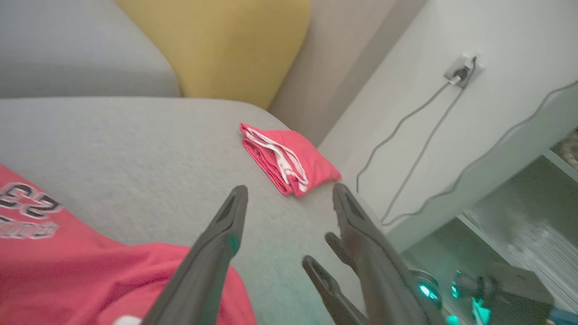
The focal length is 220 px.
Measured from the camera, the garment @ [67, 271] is 133 mm away.
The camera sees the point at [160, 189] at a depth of 262 mm.
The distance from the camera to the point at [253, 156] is 412 mm.
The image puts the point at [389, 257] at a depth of 68 mm.
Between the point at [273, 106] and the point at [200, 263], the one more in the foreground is the point at [200, 263].
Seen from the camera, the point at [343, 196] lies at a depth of 95 mm.
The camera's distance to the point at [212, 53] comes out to 573 mm.
